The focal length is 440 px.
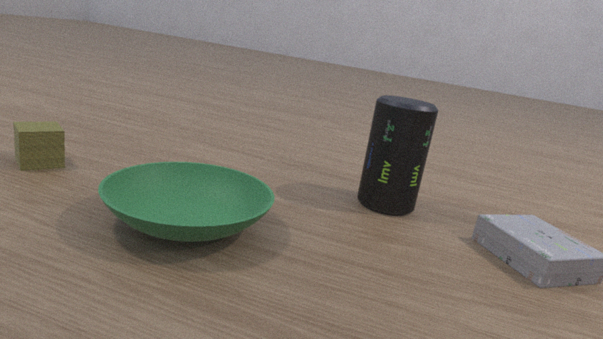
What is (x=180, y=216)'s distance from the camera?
1.294ft

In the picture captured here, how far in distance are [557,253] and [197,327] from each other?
12.06 inches

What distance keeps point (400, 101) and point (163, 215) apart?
10.19 inches

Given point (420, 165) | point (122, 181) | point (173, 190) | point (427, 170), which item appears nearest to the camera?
point (122, 181)

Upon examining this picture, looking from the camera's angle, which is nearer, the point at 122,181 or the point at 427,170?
the point at 122,181

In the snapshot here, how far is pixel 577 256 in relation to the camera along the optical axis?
38.0cm

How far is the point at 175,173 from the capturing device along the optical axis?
1.449 ft

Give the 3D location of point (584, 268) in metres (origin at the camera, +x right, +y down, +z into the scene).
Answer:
(0.246, 0.086, 0.383)

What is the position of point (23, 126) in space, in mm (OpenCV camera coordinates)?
(-287, -44, 455)

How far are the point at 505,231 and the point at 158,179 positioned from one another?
0.334 meters

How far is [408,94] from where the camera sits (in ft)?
5.517

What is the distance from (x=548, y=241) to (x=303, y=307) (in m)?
0.249

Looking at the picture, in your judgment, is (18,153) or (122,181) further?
(18,153)

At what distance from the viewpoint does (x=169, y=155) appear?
1.852ft

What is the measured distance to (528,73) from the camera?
7.955ft

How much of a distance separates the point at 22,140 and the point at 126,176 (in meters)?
0.129

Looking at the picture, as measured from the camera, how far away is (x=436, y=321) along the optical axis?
30.7 cm

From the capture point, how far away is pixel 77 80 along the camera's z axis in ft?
3.156

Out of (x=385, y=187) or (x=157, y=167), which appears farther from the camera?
(x=385, y=187)

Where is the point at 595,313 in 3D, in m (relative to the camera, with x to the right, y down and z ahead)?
(0.232, 0.114, 0.348)

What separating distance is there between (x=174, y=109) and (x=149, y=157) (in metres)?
0.299

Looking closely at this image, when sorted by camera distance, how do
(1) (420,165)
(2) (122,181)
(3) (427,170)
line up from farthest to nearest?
1. (3) (427,170)
2. (1) (420,165)
3. (2) (122,181)

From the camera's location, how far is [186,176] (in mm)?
445
